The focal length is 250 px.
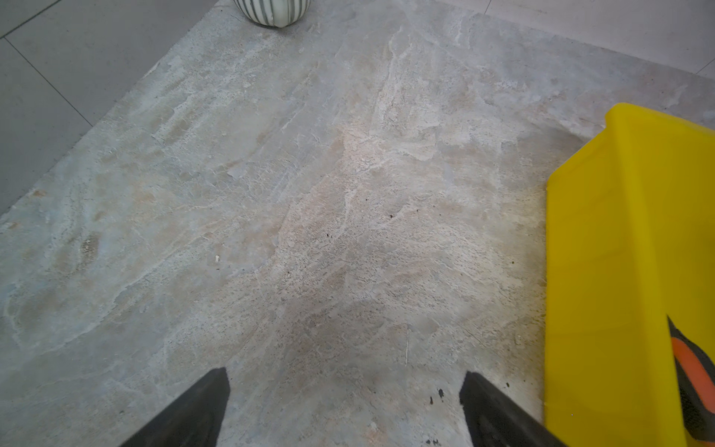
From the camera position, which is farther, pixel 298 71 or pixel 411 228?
pixel 298 71

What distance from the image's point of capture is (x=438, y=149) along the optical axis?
248 mm

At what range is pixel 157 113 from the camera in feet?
0.791

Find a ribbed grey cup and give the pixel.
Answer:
(271, 9)

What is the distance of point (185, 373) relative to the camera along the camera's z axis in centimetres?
15.8

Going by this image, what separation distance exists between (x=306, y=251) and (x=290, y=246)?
13 mm

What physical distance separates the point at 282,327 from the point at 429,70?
304 mm

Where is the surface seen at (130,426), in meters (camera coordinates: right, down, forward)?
(-0.129, 0.108, 0.145)

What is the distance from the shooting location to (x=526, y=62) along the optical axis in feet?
1.044

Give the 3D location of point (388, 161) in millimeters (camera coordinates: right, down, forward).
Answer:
(37, -61, 237)

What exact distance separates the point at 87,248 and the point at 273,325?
0.150 m

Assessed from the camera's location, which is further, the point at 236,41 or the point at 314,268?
the point at 236,41

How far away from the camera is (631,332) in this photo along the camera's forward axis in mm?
126

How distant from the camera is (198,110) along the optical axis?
24.6 centimetres

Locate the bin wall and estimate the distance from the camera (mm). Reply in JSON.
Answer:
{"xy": [619, 232], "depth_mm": 147}

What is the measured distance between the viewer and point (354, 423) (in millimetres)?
154

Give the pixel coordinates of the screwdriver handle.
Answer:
[693,371]

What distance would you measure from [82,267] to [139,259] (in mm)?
38

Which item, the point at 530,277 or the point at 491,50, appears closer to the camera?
the point at 530,277

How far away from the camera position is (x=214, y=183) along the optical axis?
0.704 ft
